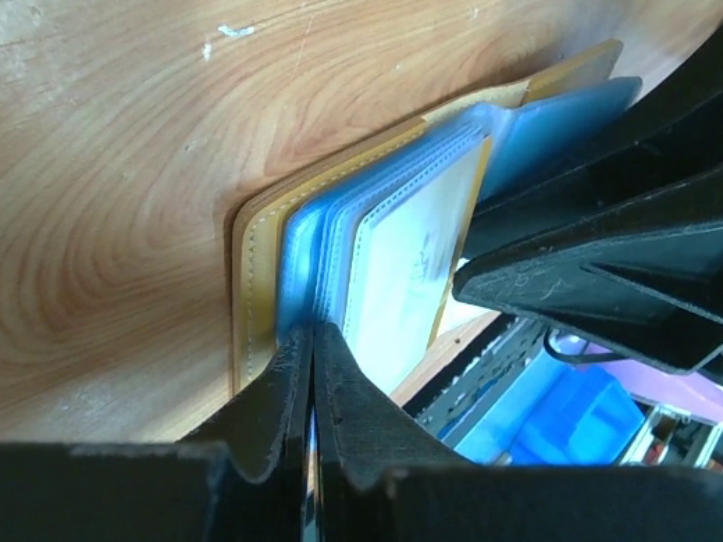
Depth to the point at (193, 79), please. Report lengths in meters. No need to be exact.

~0.09 m

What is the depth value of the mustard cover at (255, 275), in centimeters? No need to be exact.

~12 cm

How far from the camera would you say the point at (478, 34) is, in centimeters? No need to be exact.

~15 cm

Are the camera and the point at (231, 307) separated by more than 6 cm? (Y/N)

Y

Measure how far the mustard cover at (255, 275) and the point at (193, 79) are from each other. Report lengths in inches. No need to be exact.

~2 in

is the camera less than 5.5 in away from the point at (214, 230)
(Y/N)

Y

